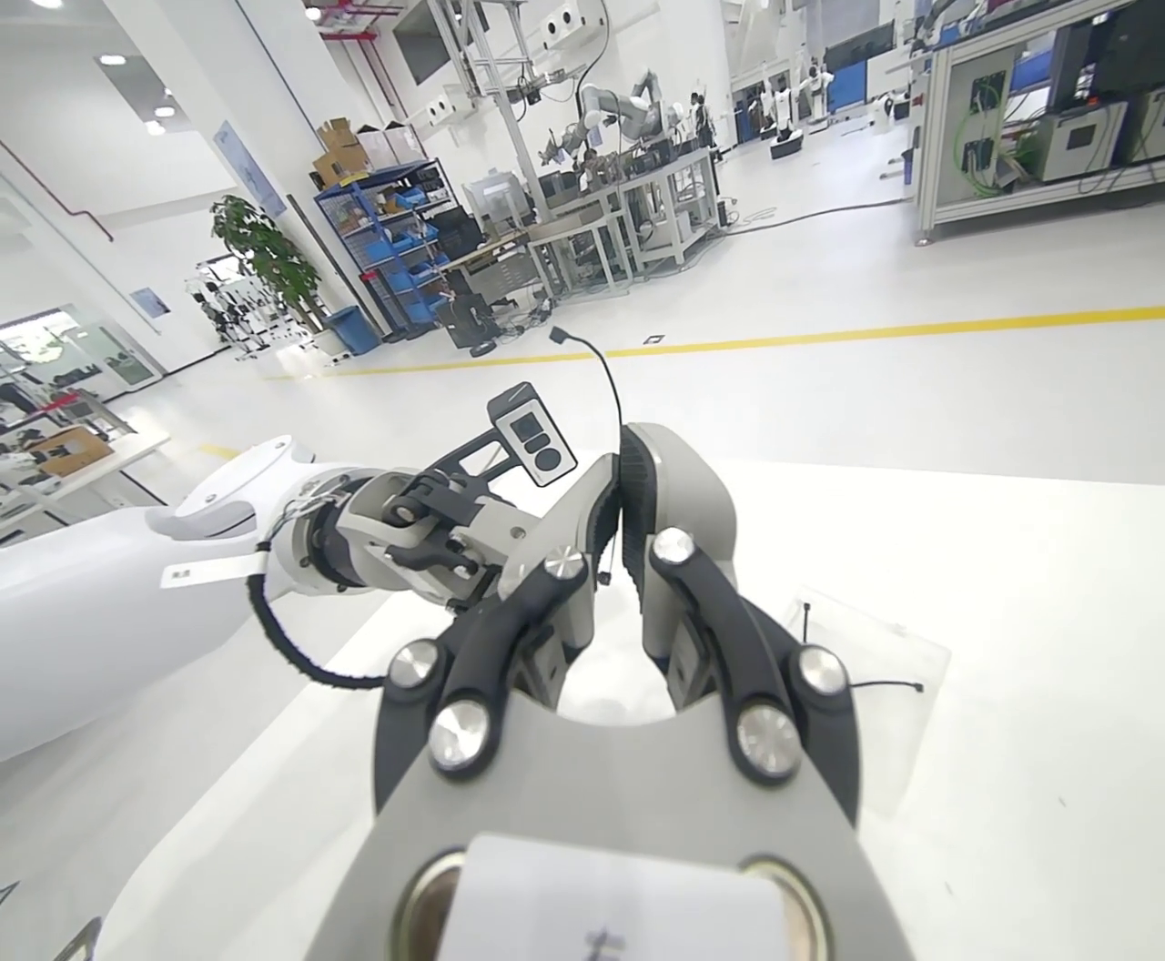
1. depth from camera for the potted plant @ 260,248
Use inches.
The depth is 165.2in.
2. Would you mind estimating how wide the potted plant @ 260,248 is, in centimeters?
Somewhere near 51.7cm.
